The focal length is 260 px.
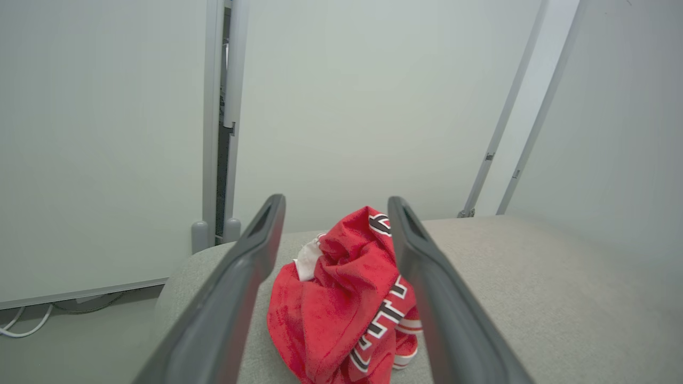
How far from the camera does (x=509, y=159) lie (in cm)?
116.0

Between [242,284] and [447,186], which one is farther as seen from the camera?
[447,186]

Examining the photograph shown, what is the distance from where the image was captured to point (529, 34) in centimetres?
97.7

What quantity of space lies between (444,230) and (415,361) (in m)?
0.35

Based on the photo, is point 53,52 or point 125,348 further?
point 125,348

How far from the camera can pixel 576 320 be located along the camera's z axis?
1.202 ft

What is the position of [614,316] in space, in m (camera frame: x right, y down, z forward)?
(0.442, 0.201, 0.390)

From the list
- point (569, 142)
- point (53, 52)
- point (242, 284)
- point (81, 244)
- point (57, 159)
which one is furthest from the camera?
point (569, 142)

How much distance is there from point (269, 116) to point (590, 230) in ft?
3.56

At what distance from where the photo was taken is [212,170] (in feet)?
2.08

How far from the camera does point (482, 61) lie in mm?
914

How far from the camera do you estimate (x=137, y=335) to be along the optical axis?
603 mm

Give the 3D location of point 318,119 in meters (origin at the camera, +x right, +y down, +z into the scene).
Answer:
(-0.055, -0.192, 0.709)

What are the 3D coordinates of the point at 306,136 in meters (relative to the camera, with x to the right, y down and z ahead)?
(-0.089, -0.146, 0.712)

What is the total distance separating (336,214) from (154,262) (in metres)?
0.52

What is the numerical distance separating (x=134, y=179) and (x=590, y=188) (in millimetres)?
1328

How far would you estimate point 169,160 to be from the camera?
57.7cm

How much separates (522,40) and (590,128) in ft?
1.37

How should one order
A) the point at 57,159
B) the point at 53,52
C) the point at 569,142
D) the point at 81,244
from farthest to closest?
the point at 569,142
the point at 81,244
the point at 57,159
the point at 53,52

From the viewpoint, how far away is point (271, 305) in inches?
10.76

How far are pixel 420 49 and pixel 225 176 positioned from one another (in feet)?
2.18

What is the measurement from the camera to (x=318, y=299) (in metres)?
0.23

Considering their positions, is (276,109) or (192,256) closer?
(192,256)
